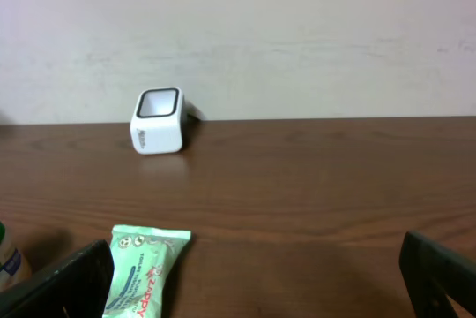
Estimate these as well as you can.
With a horizontal ruler's zero at the left edge of the photo, which has the smaller reading, the bottle at column 0, row 265 or the mint packet at column 146, row 247? The bottle
Is the mint packet at column 146, row 247 closer to the left or right edge of the photo? Left
